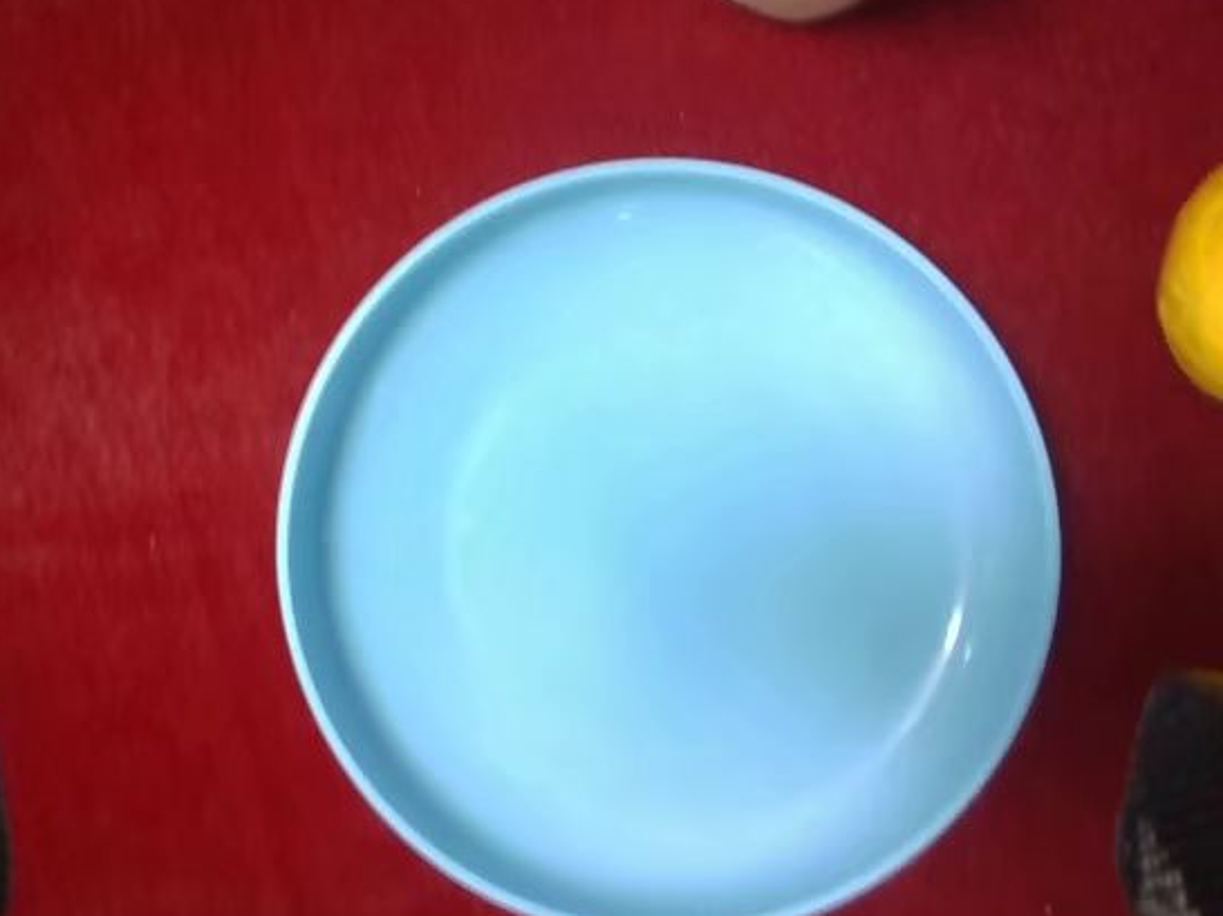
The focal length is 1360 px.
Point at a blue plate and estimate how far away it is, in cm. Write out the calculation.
Location: (666, 549)
Edge pixels: (276, 552), (1060, 552)
Size in the image = 1060 − 276 = 784 px
Actual size ≈ 21.1 cm
Distance = focal length × actual size ÷ size in the image = 1360 × 21.1 ÷ 784 = 36.6 cm
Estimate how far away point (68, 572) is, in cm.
40.3
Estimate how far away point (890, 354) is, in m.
0.39
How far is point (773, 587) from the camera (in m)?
0.40
